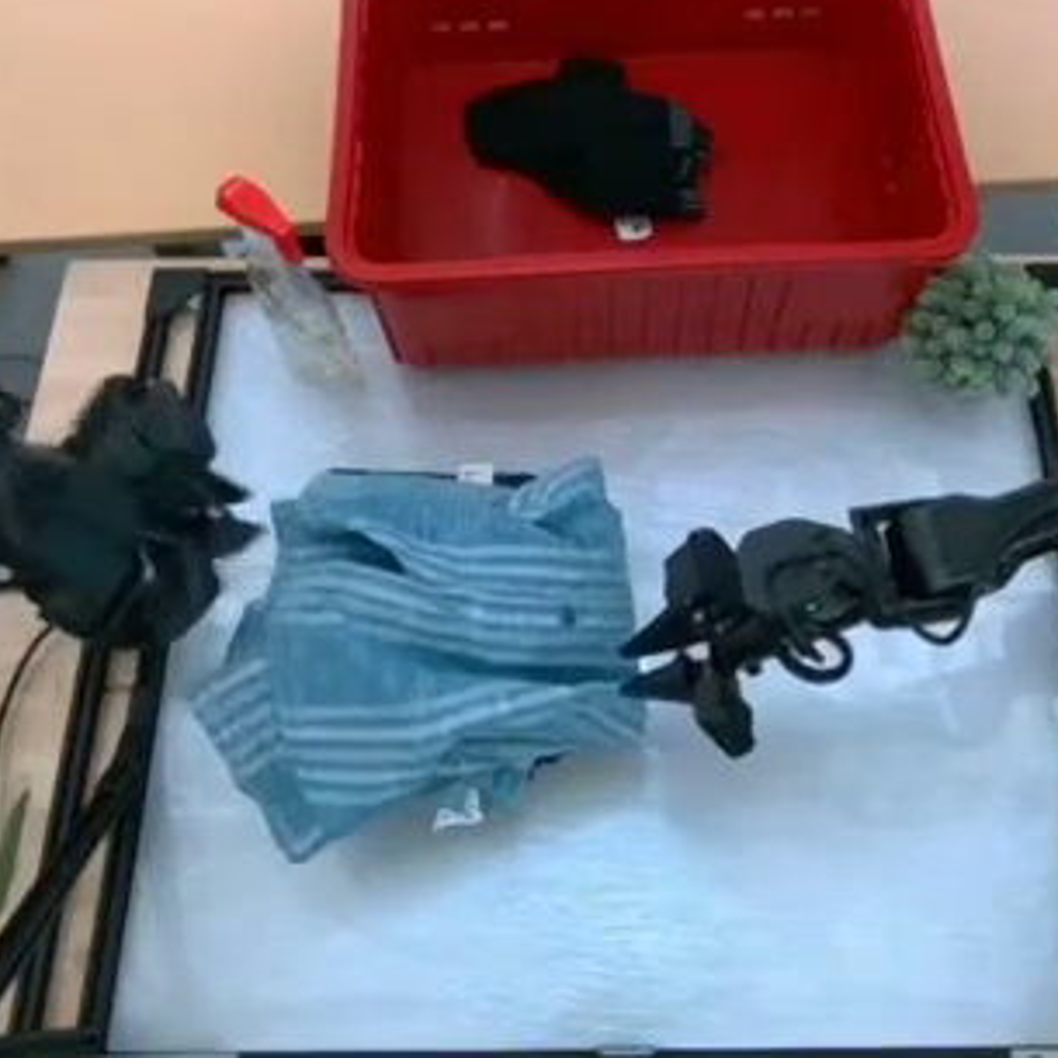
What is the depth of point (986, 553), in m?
0.715
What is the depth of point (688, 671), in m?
0.787
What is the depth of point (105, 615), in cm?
90.9
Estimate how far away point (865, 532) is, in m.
0.744
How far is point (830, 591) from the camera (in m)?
0.699
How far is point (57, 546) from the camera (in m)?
0.566
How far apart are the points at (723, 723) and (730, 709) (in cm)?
1.0
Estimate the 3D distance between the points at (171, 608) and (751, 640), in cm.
38.5
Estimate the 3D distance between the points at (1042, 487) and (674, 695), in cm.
29.8
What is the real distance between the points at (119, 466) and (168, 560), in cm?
6.3
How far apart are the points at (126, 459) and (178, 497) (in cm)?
10.0
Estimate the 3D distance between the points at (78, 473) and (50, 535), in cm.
3.4
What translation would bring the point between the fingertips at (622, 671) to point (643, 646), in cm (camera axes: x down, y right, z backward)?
-1.7, 1.6, -1.1
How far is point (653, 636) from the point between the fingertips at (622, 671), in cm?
3.6
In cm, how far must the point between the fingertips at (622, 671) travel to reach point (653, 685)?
4.9
